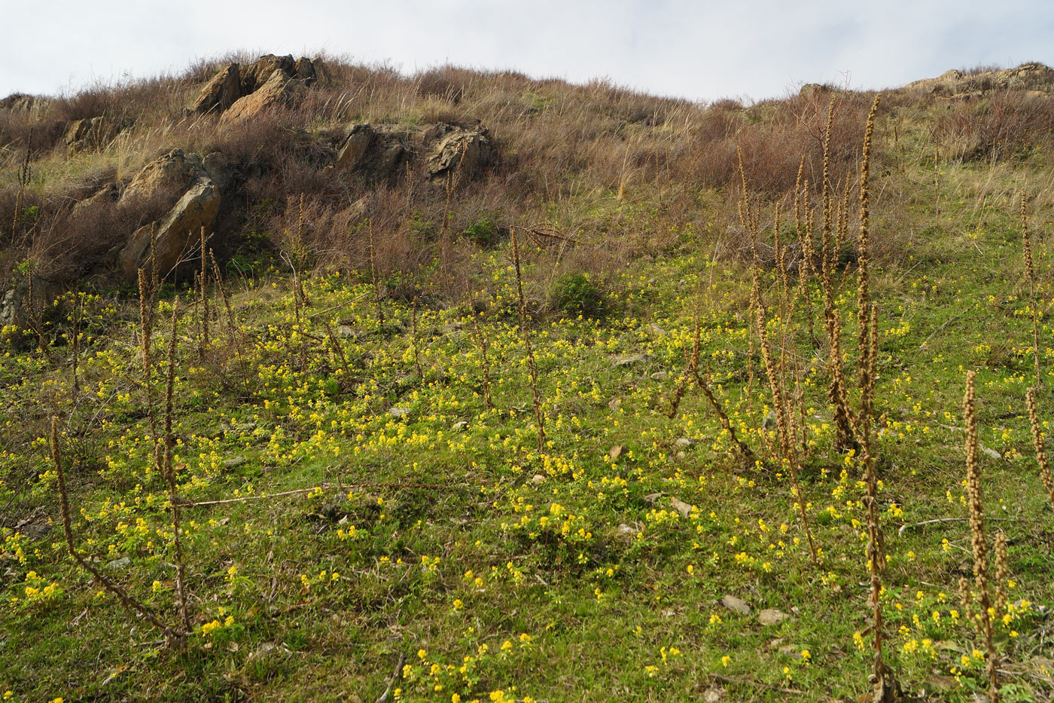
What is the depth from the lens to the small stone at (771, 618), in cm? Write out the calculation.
Edges: (757, 616), (789, 616)
True size across the line of sight ~ 18.4 cm
Apparent size = 789 - 757 = 32 px
Focal length ~ 580 px
Depth = focal length * true size / apparent size = 580 * 18.4 / 32 = 333.5 cm
